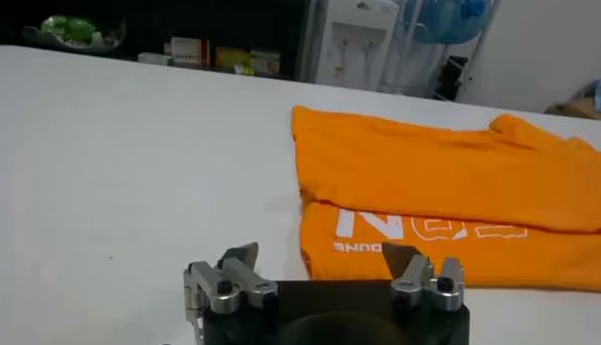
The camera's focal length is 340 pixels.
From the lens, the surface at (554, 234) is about 32.2 cm away.
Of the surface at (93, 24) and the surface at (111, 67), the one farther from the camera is the surface at (93, 24).
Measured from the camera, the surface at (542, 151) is 49.3 cm away.
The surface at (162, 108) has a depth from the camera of 43.7 cm.
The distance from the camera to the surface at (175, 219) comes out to 27.4 cm.
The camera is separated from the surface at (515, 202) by 36.2 cm.
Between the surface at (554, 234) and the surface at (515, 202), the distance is 5.1 cm.
